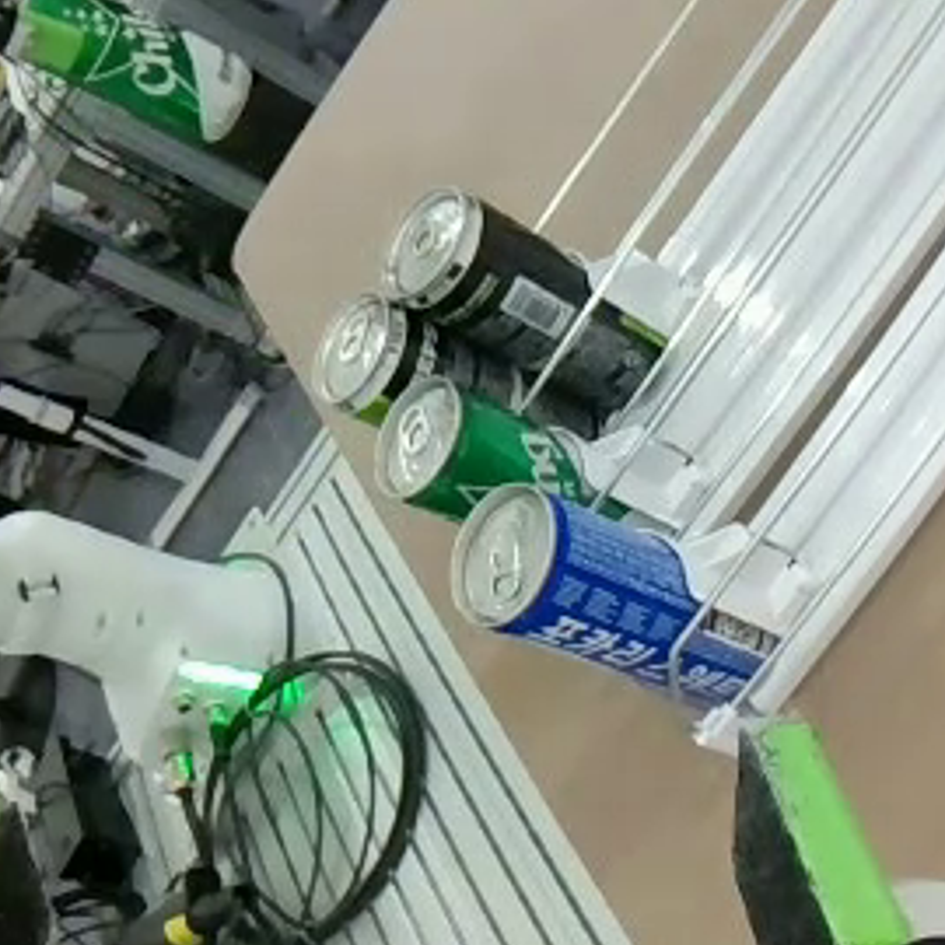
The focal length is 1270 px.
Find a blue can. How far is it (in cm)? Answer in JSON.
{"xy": [593, 586], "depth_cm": 42.7}
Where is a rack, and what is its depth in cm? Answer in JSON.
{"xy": [911, 208], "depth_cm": 52.3}
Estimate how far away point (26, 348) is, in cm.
336.1
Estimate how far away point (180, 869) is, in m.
1.032
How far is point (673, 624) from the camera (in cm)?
44.9
